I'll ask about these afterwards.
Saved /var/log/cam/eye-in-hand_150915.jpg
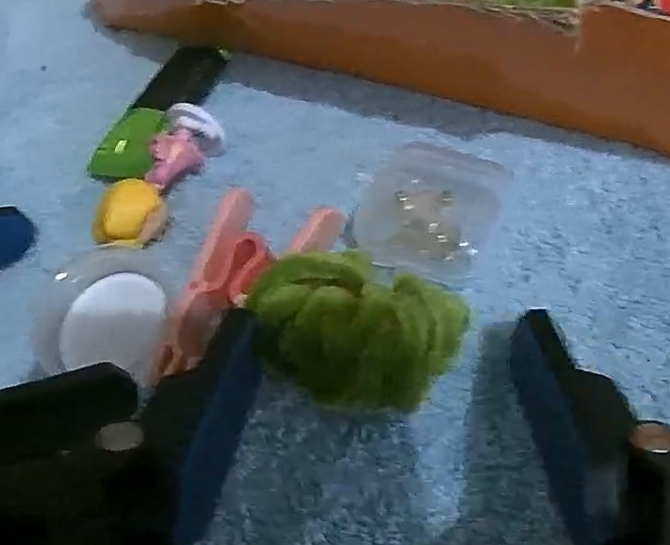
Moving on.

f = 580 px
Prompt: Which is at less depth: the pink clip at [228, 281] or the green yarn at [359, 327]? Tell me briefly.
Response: The green yarn, it seems.

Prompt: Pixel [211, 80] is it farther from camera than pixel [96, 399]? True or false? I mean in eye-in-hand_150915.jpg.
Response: true

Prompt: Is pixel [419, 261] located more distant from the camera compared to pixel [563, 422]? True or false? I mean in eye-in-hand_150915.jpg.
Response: true

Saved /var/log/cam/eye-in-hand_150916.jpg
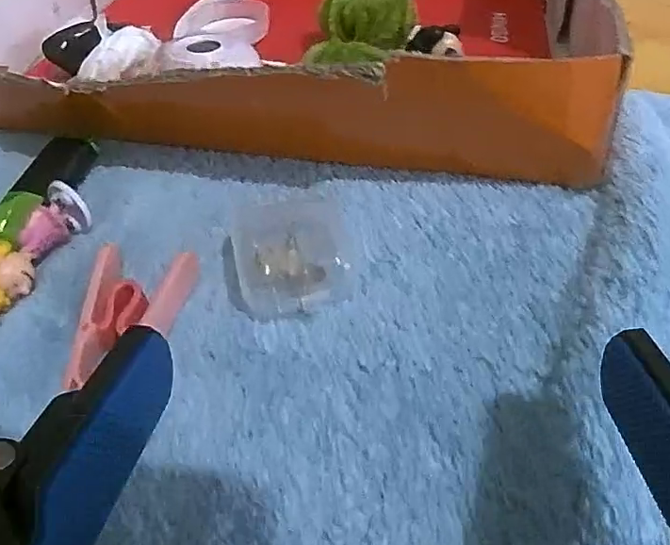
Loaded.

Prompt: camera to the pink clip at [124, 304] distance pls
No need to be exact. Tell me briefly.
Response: I'd estimate 16cm.

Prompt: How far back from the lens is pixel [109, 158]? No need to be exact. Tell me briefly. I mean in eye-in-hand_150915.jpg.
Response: Its depth is about 17cm.

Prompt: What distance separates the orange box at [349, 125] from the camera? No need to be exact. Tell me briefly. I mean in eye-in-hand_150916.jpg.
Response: Its depth is about 18cm.

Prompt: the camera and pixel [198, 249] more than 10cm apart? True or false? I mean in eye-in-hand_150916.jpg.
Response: true

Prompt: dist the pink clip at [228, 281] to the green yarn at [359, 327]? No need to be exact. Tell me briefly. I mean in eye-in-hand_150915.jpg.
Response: Roughly 4cm.

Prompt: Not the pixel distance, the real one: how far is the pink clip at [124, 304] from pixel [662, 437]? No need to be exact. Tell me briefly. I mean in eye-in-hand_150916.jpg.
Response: They're about 14cm apart.

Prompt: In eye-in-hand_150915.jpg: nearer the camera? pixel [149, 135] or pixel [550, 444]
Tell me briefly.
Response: Pixel [550, 444] is the nearer one.

